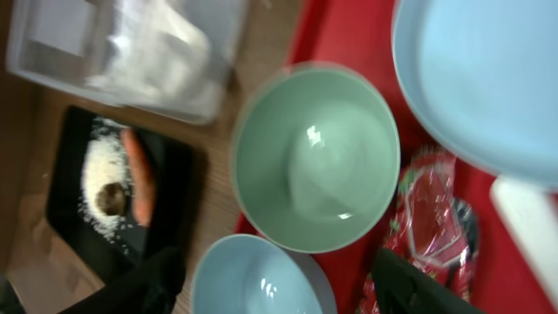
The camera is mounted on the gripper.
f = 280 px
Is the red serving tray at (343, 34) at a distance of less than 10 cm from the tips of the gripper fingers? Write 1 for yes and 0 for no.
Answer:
0
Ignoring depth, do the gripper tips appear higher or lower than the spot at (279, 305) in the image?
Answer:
higher
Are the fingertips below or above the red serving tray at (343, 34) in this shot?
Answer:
below
